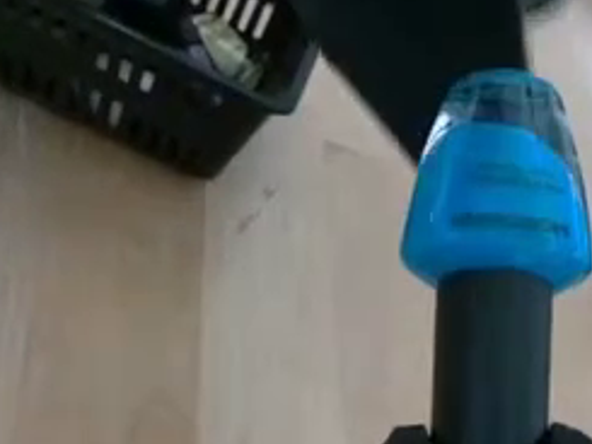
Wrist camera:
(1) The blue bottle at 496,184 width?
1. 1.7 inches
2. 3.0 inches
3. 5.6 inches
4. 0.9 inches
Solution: 4.
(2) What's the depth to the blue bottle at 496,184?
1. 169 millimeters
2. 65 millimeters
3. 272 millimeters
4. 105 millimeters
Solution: 4.
